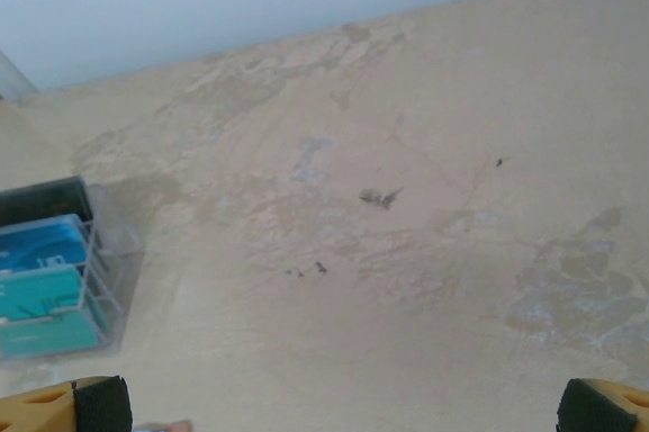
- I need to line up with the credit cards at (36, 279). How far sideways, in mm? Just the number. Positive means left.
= 224
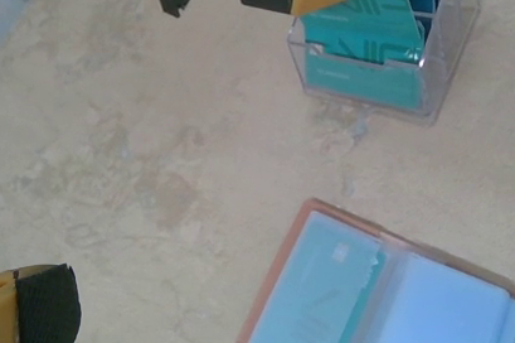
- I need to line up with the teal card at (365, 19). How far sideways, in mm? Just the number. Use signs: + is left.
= -30
